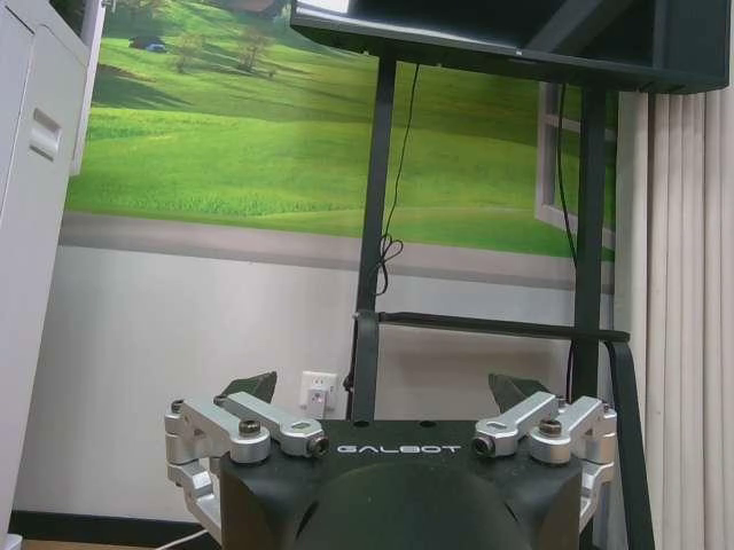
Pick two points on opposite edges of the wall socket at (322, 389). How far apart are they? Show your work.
Actual size: about 8.2 cm
Edges: (301, 388), (335, 391)
Size in the image = sqrt((335 - 301)^2 + (391 - 388)^2) = 34 px
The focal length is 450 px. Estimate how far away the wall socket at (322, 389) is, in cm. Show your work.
Depth = focal length * actual size / size in the image = 450 * 8.2 / 34 = 108.5 cm
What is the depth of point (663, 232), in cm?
103.1
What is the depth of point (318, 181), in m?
1.131
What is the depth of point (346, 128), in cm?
114.9
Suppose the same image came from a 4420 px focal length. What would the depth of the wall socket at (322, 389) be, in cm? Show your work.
Depth = focal length * actual size / size in the image = 4420 * 8.2 / 34 = 1066.0 cm
